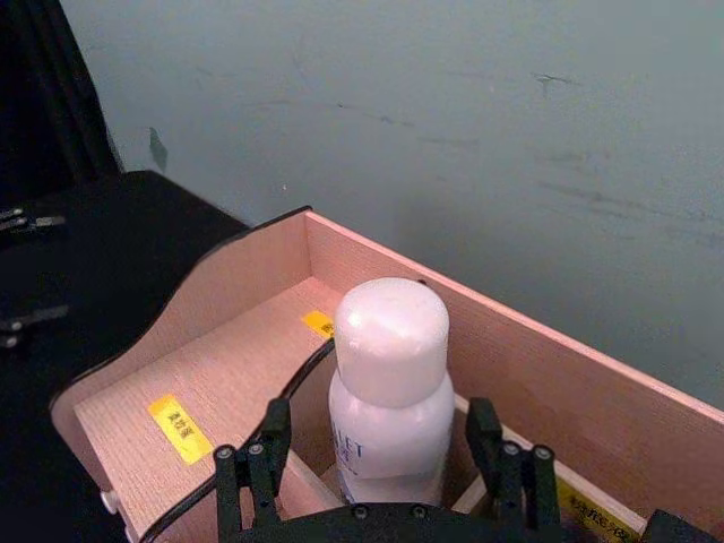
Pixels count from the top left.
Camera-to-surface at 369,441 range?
Its depth is about 14.2 cm.
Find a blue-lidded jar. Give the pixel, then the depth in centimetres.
I don't see the blue-lidded jar anywhere in the frame.
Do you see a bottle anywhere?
Yes
